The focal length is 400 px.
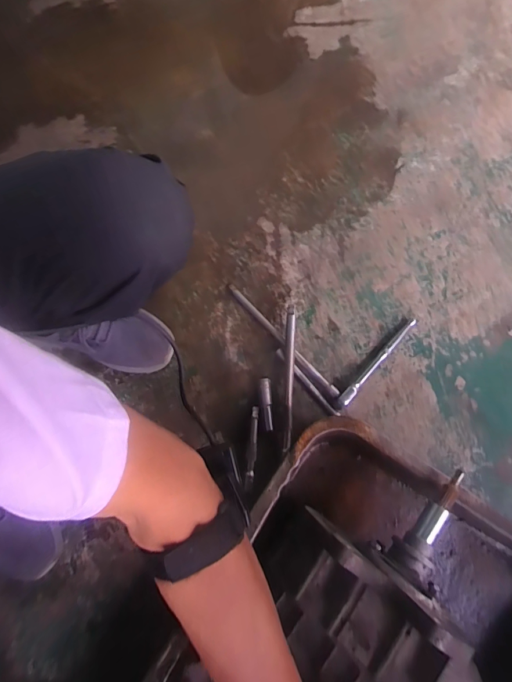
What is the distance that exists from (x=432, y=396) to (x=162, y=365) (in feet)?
1.40

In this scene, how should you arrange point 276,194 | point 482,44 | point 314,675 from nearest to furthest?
point 314,675, point 276,194, point 482,44

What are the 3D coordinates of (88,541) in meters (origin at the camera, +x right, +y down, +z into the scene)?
(-0.246, 0.295, 0.589)

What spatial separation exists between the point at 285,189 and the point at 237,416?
1.362ft

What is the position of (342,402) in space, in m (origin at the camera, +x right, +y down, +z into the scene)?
(0.131, 0.093, 0.603)

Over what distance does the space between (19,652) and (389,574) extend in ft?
1.70

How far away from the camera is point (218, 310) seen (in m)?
0.67

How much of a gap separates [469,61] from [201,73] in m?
0.54

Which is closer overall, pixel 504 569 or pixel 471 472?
pixel 504 569

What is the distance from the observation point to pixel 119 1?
85.9 cm

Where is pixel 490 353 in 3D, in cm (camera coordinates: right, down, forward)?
(37.5, 2.0, 64.0)

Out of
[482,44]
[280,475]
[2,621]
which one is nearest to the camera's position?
[280,475]

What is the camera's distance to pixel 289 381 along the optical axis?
0.62 meters

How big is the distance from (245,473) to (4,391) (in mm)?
471

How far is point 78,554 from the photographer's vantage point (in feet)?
1.93

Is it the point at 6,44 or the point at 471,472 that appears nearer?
the point at 471,472

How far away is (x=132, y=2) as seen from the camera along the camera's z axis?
859 mm

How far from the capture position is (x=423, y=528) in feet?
1.50

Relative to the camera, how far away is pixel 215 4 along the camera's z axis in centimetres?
85.1

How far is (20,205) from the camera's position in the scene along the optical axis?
1.170 ft

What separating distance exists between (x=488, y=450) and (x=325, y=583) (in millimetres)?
339

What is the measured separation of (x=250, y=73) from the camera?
814 mm

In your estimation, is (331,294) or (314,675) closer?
(314,675)
